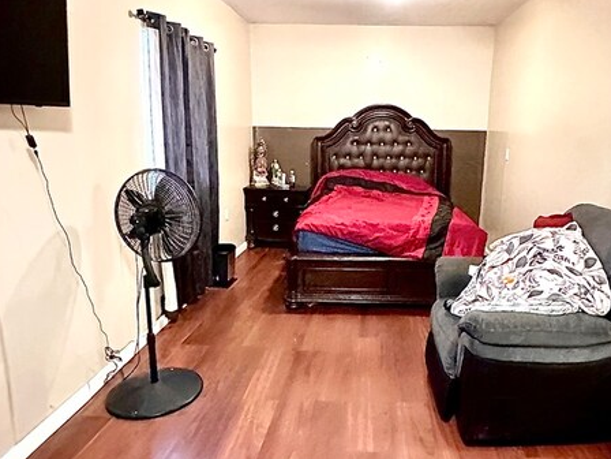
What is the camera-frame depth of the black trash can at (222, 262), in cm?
423.8
